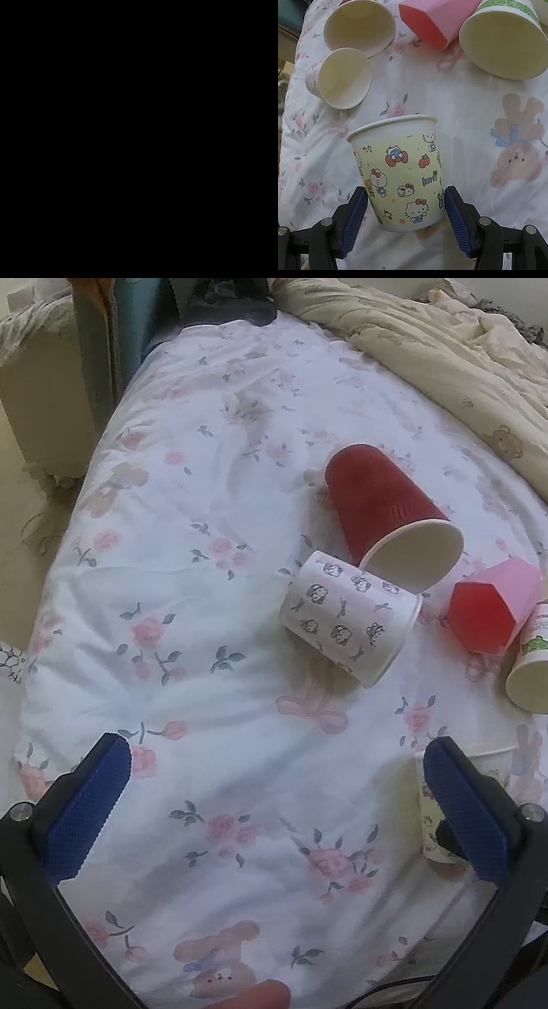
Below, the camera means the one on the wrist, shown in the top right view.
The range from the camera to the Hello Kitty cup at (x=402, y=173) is 94 mm.
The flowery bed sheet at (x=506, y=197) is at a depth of 102 mm.
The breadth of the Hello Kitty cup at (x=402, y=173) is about 53 mm.
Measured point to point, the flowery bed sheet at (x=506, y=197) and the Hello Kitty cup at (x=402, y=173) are 80 mm apart.
